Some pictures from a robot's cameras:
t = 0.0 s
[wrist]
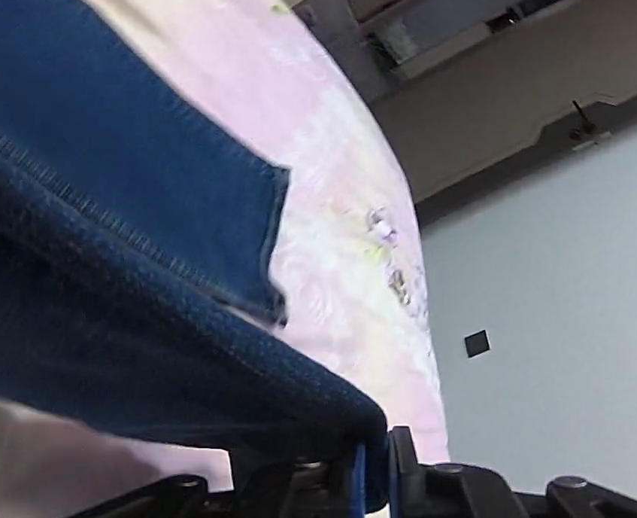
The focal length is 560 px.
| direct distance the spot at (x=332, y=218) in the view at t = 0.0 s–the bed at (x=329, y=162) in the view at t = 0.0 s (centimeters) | 9.5 |
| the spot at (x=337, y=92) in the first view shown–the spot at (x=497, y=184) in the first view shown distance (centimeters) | 156.1 |
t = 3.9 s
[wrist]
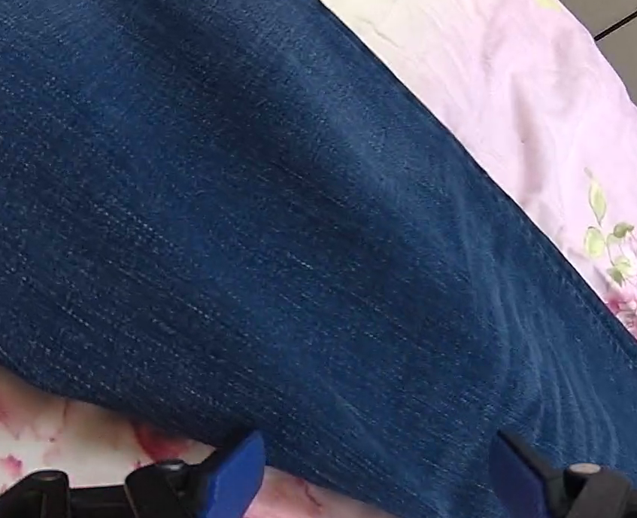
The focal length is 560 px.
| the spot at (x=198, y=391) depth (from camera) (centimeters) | 15.1 |
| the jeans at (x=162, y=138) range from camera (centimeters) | 16.2 |
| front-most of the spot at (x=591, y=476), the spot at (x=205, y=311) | spot at (x=591, y=476) |
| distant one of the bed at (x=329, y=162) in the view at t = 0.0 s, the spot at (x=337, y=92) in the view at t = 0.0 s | spot at (x=337, y=92) in the view at t = 0.0 s |
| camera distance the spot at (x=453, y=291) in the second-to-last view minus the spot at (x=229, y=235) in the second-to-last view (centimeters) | 167.5 |
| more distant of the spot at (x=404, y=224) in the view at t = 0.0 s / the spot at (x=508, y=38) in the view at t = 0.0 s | spot at (x=508, y=38) in the view at t = 0.0 s |
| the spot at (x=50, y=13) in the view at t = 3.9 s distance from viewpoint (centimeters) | 15.4 |
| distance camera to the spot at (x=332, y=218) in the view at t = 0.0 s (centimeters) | 60.7 |
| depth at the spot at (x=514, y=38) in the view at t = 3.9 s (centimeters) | 40.1 |
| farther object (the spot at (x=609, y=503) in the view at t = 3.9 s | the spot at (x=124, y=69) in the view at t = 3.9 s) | spot at (x=124, y=69) in the view at t = 3.9 s |
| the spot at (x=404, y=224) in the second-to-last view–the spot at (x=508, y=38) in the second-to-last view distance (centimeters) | 202.2 |
